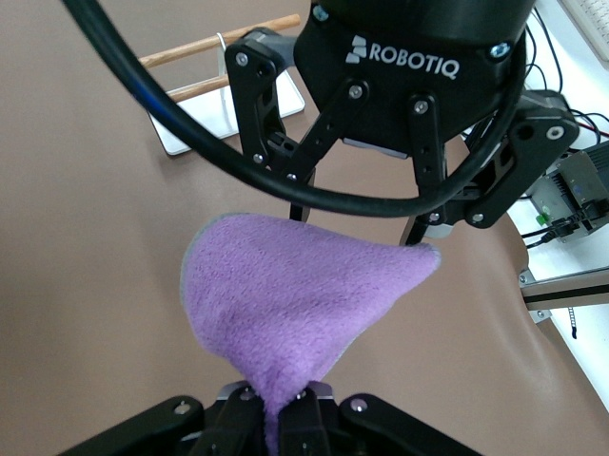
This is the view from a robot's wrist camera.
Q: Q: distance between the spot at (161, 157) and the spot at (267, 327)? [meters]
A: 0.500 m
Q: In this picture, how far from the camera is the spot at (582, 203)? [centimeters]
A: 59.3 cm
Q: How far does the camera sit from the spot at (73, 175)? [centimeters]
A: 52.9 cm
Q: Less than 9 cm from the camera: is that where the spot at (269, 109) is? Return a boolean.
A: False
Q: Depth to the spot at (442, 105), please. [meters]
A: 0.138 m
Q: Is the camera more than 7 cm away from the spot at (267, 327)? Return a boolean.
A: True
